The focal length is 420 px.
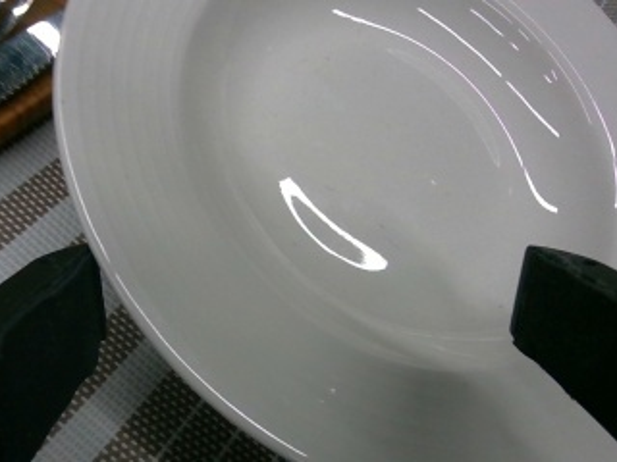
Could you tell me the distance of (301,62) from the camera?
0.153 meters

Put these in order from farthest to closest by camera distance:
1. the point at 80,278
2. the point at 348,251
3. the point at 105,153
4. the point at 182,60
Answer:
the point at 348,251
the point at 182,60
the point at 105,153
the point at 80,278

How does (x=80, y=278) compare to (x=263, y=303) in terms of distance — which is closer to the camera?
(x=80, y=278)

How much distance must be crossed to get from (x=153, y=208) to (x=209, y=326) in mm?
30

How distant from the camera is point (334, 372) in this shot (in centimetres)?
10.0

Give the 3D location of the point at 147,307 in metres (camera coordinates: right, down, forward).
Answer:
(-0.033, 0.016, 0.082)

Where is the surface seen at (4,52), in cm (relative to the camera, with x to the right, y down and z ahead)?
(-9.0, -5.3, 11.5)

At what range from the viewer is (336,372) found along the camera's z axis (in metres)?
0.100

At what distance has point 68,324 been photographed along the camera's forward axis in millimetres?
66

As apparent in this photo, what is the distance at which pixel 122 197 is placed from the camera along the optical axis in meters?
0.089

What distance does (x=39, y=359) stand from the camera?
59mm

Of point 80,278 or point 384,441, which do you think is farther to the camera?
point 384,441

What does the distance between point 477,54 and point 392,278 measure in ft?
0.345

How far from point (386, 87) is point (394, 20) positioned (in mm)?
31

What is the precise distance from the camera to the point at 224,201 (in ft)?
0.367

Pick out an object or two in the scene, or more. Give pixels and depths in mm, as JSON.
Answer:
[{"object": "white plate", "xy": [361, 174], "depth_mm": 148}]

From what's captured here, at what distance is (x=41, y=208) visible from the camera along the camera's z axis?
112mm

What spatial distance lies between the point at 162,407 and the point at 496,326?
0.334ft
